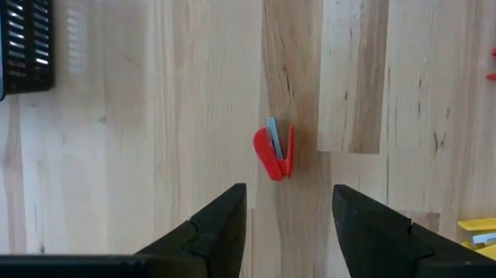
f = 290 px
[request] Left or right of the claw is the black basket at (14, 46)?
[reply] left
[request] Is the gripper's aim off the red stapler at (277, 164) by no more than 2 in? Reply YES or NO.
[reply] YES
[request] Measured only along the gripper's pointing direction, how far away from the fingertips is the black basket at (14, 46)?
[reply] 5 in
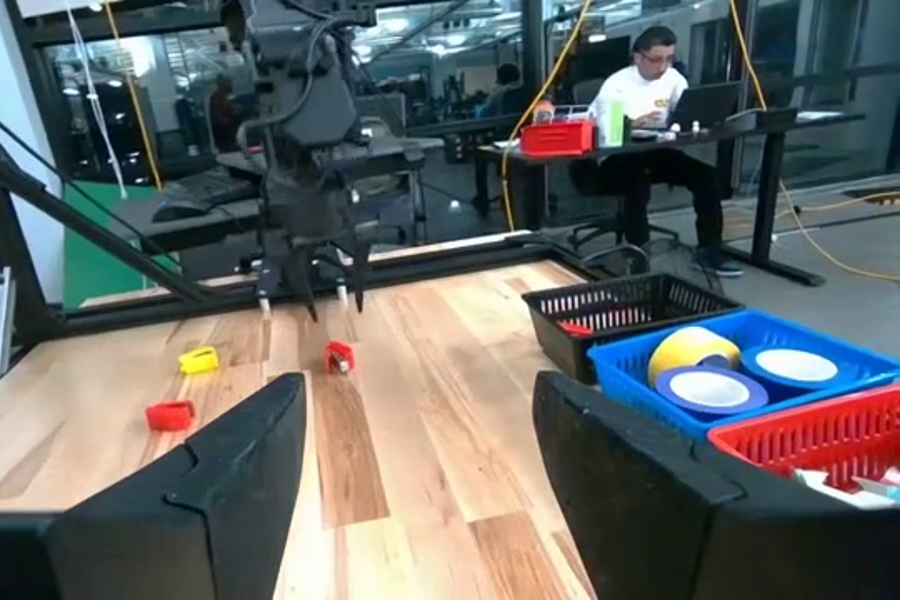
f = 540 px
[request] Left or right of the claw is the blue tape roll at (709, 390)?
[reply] right
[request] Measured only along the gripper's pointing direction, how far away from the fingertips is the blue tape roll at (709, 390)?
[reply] 8 in
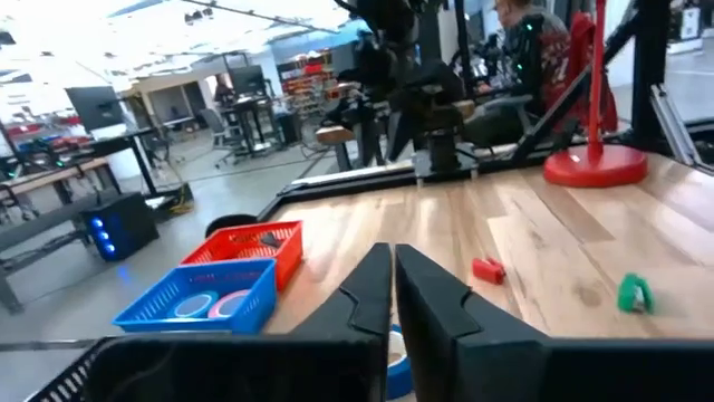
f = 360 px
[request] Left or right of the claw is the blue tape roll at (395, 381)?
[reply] right
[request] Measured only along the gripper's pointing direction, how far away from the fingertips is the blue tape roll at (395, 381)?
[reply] 5 in
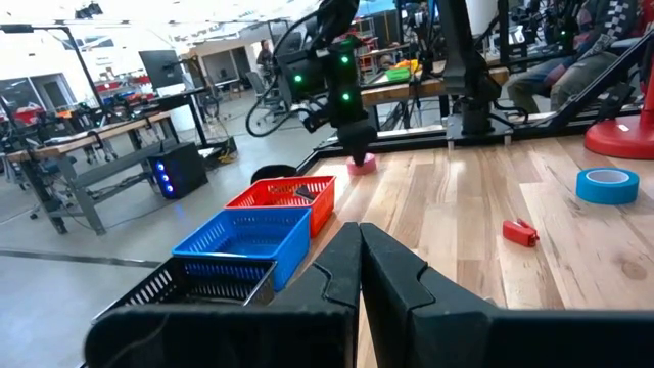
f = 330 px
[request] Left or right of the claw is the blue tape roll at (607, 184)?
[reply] right
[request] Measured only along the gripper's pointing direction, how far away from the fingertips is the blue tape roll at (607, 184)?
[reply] 11 in
